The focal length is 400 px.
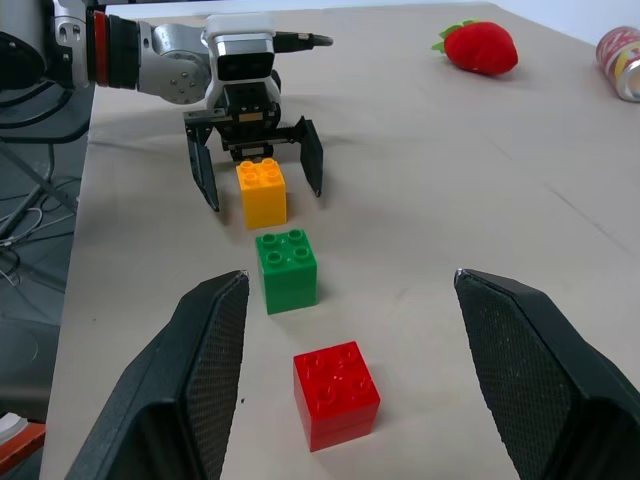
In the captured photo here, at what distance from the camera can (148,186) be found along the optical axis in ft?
1.08

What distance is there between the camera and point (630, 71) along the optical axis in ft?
1.51

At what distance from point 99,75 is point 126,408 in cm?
32.8

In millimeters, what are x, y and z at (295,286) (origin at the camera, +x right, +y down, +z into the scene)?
(-11, 27, 229)

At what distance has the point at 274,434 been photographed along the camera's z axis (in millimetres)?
187

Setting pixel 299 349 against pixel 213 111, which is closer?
pixel 299 349

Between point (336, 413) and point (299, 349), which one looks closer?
point (336, 413)

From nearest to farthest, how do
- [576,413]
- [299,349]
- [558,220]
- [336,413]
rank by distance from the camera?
[576,413] < [336,413] < [299,349] < [558,220]

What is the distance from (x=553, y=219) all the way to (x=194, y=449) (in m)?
0.33

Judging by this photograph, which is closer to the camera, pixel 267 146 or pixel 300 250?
pixel 300 250

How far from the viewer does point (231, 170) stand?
351 millimetres

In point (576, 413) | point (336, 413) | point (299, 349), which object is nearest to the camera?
point (576, 413)

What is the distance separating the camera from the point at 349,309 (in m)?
0.24

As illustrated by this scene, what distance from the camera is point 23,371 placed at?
1.122 feet

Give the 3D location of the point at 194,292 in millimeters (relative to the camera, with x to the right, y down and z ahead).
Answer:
(-25, 11, 81)

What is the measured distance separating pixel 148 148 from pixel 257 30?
16.1cm

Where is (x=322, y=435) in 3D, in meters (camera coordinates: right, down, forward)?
(0.004, 0.087, 0.173)

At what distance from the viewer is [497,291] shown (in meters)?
0.08

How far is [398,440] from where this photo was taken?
185 mm

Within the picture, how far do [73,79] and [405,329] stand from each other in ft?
1.02

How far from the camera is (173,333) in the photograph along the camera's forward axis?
6.9 cm
